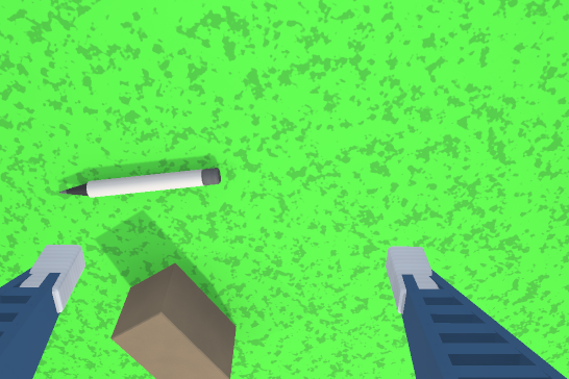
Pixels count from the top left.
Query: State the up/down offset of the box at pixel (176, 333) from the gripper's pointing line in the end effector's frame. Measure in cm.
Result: 19.9 cm down
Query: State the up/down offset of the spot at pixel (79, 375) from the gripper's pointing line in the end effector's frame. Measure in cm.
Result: 30.6 cm down
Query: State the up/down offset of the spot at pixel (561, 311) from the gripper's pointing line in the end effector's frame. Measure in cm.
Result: 23.1 cm down
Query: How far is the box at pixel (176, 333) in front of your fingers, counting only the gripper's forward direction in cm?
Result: around 16.4 cm
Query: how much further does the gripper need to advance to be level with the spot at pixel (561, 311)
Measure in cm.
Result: around 21.4 cm
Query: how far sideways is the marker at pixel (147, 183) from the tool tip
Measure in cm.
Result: 8.1 cm left
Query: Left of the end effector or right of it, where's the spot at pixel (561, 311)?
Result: right
